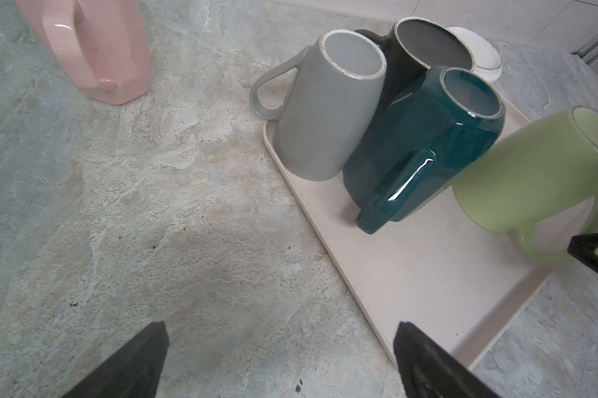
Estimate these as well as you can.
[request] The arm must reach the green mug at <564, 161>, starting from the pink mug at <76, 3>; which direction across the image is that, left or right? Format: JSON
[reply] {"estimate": "right"}
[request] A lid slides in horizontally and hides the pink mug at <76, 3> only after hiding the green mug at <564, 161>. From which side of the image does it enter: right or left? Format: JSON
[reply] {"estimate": "right"}
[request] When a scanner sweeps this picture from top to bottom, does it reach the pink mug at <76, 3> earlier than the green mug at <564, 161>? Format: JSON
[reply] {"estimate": "yes"}
